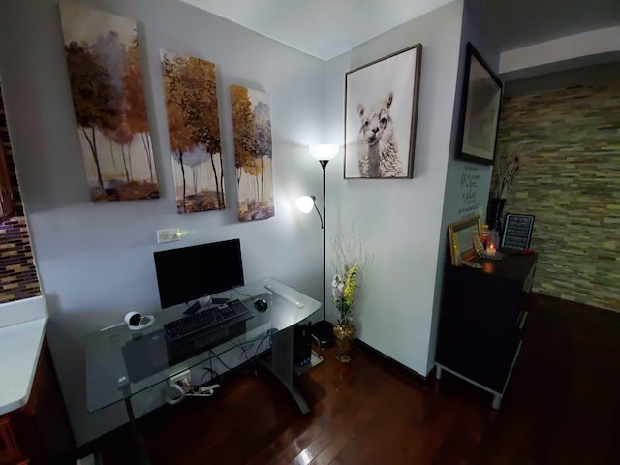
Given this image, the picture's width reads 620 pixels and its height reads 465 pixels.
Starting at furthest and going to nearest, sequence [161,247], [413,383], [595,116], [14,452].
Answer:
[595,116] → [413,383] → [161,247] → [14,452]

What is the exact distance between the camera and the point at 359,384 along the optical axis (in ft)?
6.24

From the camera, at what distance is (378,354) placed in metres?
2.17

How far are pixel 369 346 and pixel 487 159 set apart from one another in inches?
73.8

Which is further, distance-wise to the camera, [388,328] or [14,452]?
[388,328]

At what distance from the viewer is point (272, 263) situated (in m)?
2.08

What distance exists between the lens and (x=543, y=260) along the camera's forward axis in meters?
3.16

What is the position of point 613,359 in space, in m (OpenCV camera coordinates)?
(2.57, 1.08, 2.12)

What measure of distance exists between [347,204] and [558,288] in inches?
120

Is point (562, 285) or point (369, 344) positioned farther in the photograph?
point (562, 285)

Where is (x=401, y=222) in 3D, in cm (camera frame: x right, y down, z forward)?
(68, -8, 185)

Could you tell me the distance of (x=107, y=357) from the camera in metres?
1.24

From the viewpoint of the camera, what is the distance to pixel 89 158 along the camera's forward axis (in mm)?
1241

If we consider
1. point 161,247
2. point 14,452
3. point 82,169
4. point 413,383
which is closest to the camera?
point 14,452

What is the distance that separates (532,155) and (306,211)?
2976mm

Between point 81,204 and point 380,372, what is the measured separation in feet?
7.40

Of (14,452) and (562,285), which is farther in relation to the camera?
(562,285)

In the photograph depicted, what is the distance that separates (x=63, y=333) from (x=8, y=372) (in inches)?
16.9

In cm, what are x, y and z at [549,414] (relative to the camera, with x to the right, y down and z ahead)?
(157, 119, 164)

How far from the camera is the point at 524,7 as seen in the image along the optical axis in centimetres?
152

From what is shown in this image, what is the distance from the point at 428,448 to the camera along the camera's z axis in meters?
1.43

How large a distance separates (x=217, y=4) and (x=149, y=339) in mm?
1926

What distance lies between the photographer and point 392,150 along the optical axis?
1778mm
